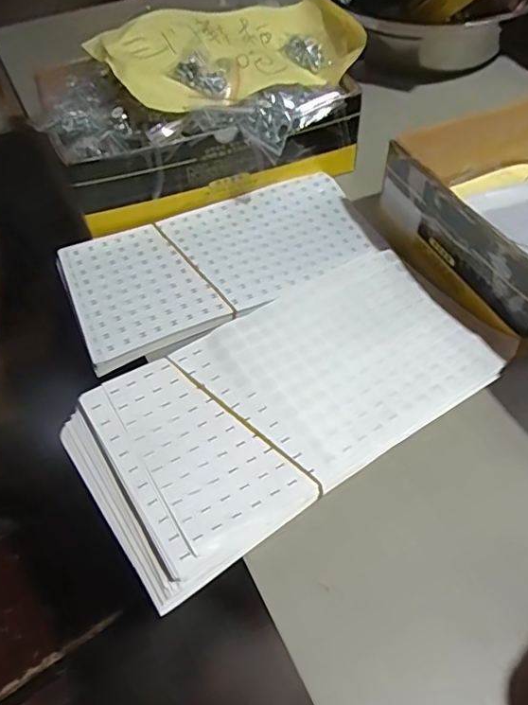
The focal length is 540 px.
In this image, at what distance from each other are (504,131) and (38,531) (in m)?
0.605

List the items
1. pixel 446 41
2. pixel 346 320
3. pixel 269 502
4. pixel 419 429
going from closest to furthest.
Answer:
1. pixel 269 502
2. pixel 419 429
3. pixel 346 320
4. pixel 446 41

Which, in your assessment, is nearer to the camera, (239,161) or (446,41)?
(239,161)

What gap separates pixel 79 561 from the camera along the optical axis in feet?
1.868

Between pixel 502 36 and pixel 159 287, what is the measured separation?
1.683 feet

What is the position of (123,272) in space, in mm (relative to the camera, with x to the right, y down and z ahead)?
(-108, -62, 415)

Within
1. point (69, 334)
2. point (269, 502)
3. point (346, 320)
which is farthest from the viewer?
point (69, 334)

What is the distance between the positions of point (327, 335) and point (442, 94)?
1.288 ft

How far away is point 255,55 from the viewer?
0.455 metres

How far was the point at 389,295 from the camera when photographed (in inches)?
15.03

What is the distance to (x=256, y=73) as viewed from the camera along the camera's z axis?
438 millimetres

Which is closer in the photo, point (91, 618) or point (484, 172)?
point (484, 172)

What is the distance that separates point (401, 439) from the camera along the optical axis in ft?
1.035

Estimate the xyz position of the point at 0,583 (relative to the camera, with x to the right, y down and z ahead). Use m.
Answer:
(-0.281, 0.247, 0.567)

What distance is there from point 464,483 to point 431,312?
0.119 metres

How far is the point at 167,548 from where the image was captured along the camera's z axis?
0.274 metres

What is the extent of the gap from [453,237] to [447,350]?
0.079m

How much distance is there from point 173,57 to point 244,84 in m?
0.063

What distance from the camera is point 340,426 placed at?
314mm

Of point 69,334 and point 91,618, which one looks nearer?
point 91,618

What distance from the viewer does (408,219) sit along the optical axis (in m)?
0.415

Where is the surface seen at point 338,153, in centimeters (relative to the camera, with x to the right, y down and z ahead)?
(6.6, -17.7, 48.6)

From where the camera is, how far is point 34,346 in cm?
89.6
